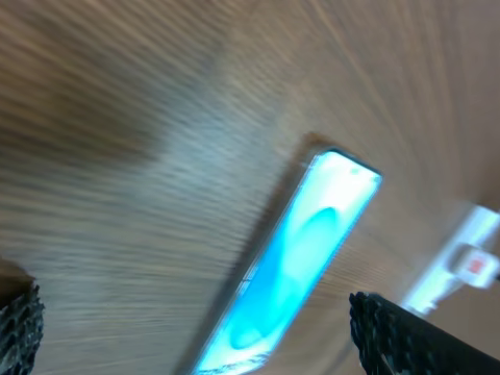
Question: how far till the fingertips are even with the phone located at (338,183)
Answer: Approx. 7.4 centimeters.

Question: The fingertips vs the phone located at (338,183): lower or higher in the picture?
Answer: In the picture, the fingertips appear lower than the phone located at (338,183).

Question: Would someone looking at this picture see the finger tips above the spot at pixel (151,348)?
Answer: Yes.

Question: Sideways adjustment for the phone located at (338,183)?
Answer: About 6.5 centimeters right, I think.

